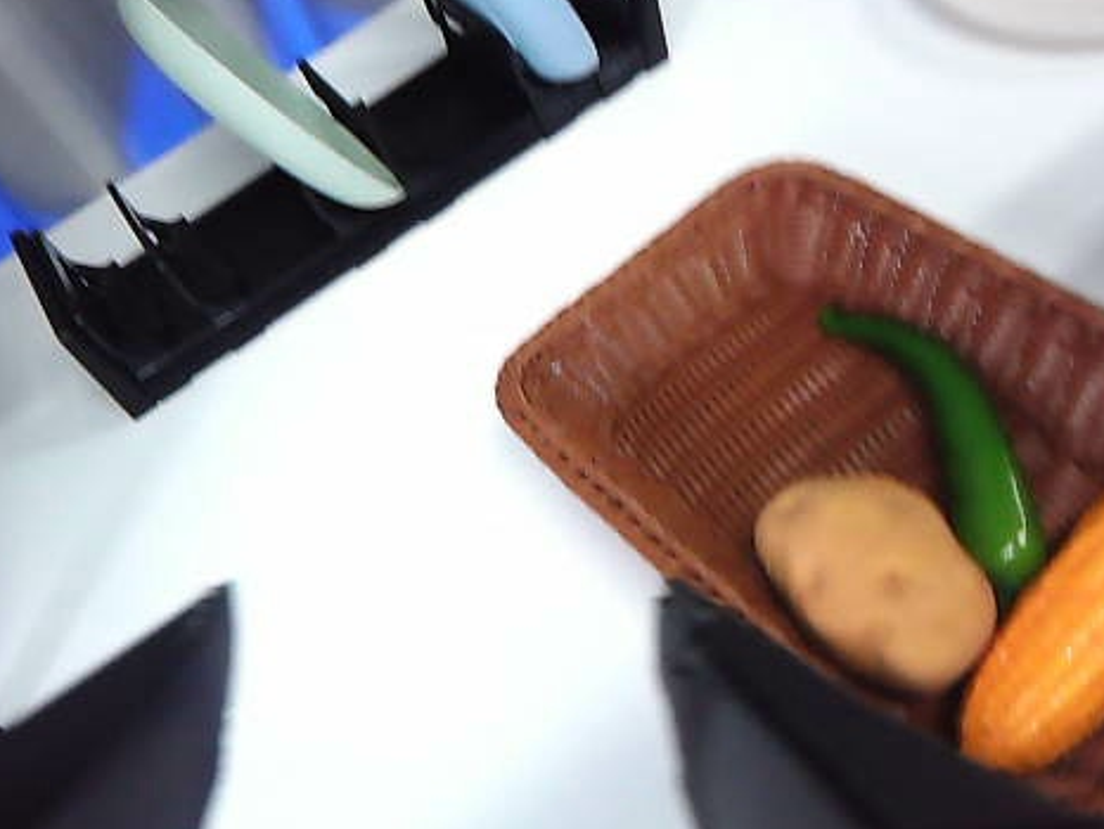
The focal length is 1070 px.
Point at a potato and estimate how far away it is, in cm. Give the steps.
Location: (877, 581)
Opposite edges: (804, 478), (955, 685)
Size in the image = √((955 - 804)² + (685 - 478)²) = 256 px
True size ≈ 9.3 cm
Distance from the camera = focal length · true size / size in the image = 1070 · 9.3 / 256 = 38.9 cm
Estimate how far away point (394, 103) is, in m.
0.725
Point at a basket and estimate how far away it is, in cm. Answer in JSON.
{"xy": [714, 306], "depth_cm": 54.0}
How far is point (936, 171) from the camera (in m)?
0.568
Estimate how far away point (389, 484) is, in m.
0.568
